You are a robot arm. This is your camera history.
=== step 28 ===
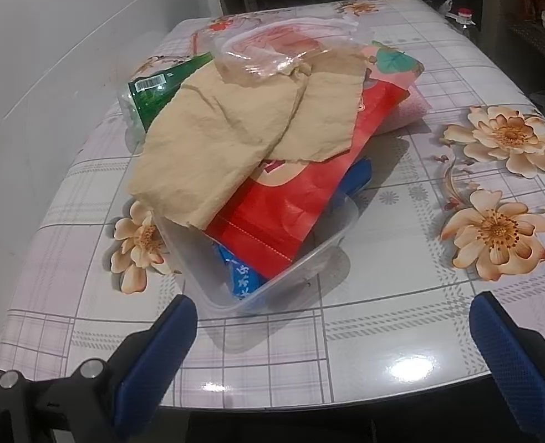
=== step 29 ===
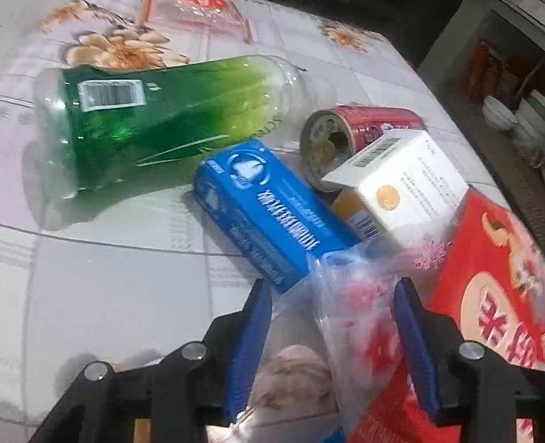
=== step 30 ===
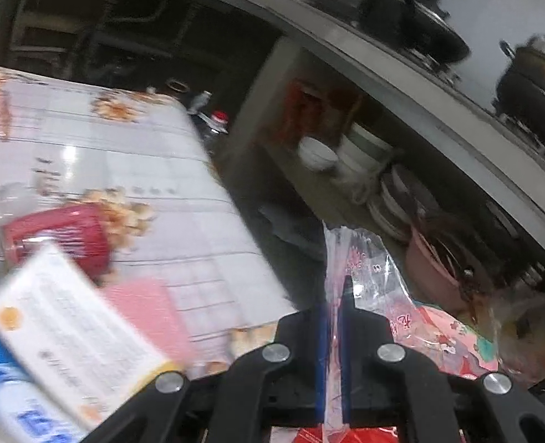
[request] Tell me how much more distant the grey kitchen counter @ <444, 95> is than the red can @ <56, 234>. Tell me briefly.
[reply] 0.338 m farther.
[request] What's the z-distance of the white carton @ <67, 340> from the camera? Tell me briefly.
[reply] Roughly 0.168 m from the viewpoint.
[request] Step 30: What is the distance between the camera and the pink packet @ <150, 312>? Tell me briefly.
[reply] Estimated at 0.254 m.
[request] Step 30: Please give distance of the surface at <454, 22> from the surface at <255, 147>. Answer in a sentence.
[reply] I'd say 0.908 m.
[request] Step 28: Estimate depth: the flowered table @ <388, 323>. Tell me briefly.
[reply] Depth: 0.192 m.
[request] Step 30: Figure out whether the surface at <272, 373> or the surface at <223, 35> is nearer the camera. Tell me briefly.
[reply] The surface at <272, 373>.
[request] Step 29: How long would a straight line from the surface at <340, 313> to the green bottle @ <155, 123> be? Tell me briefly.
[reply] Somewhere around 0.126 m.
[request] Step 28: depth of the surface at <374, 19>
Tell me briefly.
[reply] 0.518 m from the camera.
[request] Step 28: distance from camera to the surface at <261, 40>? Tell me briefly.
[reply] 0.216 m.
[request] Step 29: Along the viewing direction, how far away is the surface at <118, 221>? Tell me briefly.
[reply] 0.182 m.
